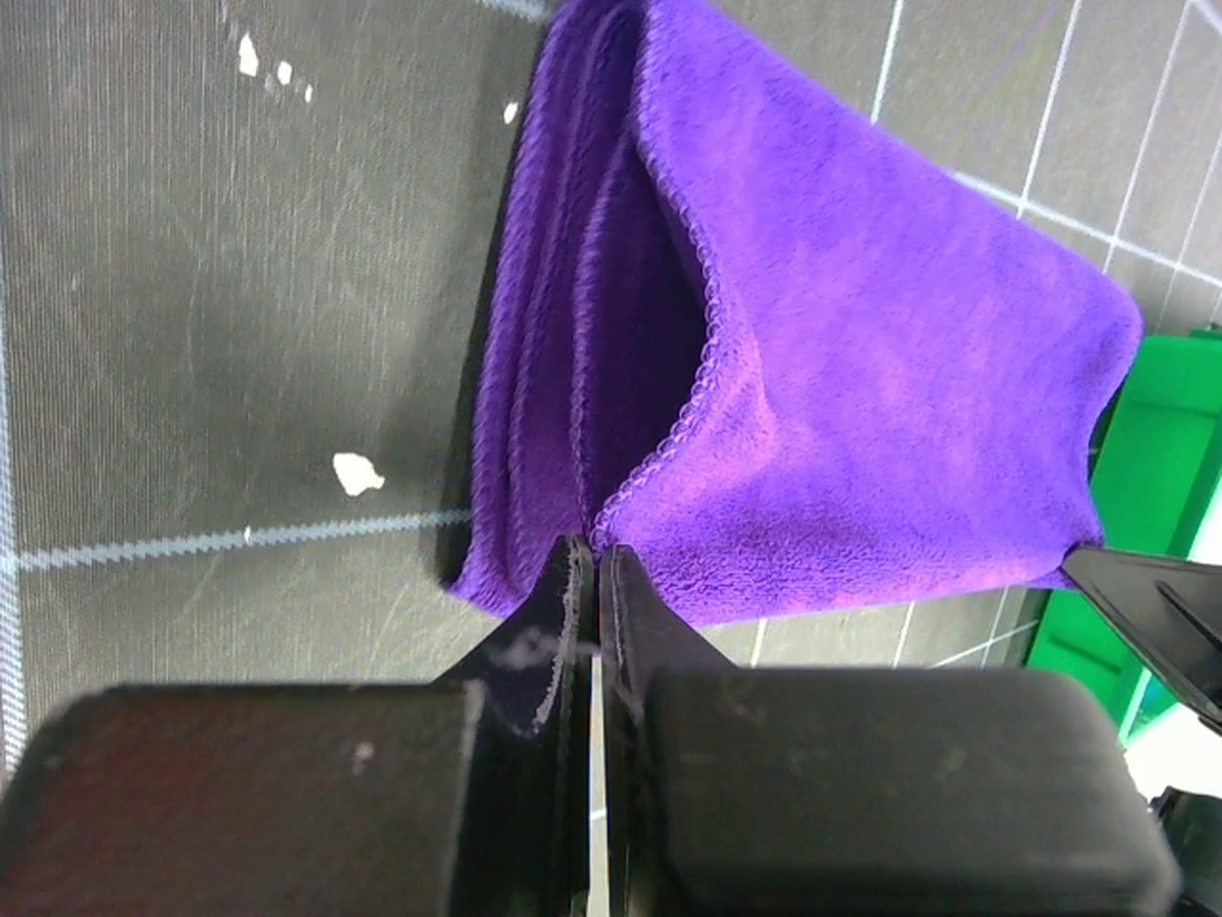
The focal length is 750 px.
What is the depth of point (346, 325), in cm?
14.6
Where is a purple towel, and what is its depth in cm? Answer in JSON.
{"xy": [787, 367], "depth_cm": 22.0}
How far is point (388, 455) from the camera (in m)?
0.160
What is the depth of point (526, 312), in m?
0.168
